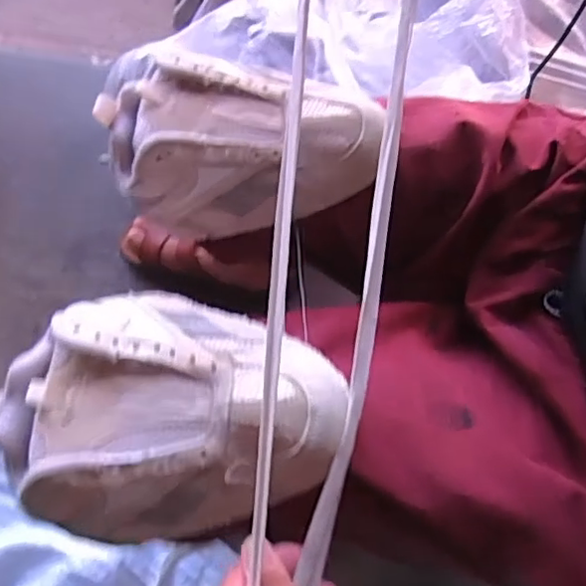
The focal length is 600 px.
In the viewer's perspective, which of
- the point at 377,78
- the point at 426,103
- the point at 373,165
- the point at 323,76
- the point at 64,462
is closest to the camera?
the point at 64,462

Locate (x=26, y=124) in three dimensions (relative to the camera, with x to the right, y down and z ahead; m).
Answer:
(-0.472, -0.310, 1.081)

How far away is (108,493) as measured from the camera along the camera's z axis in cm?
36.4

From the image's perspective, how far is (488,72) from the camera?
0.642 metres

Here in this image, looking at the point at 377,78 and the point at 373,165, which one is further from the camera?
the point at 377,78

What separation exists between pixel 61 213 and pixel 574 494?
87.7 centimetres

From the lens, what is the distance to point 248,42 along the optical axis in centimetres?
88.1

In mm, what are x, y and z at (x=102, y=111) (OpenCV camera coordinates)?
(-135, -133, 428)

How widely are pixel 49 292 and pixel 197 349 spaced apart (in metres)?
0.660

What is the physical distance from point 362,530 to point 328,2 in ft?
2.661

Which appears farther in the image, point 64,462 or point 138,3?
point 138,3

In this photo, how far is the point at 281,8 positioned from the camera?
0.903 m

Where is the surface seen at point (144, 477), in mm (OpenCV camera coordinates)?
(-80, 98, 365)

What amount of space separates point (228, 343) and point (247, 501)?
0.095 m

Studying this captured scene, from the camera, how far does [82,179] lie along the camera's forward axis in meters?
1.013

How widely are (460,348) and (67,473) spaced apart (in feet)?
0.913

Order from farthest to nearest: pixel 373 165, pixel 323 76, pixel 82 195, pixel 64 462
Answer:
pixel 82 195, pixel 323 76, pixel 373 165, pixel 64 462

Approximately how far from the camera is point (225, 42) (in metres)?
0.887

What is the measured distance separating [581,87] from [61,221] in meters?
0.818

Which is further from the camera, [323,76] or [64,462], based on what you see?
[323,76]

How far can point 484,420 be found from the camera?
38.8 centimetres

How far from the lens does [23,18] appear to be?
3.711 ft

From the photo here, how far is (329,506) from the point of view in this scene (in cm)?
36.8
